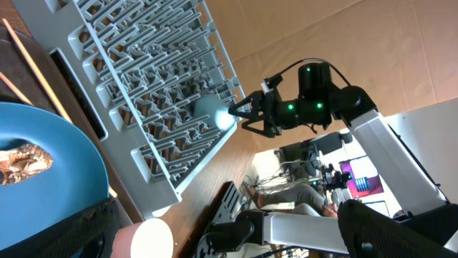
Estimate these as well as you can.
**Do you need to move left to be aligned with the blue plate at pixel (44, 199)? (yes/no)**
yes

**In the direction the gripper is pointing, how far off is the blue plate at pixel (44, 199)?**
approx. 155 millimeters

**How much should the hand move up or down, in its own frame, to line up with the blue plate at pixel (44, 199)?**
139 millimeters down

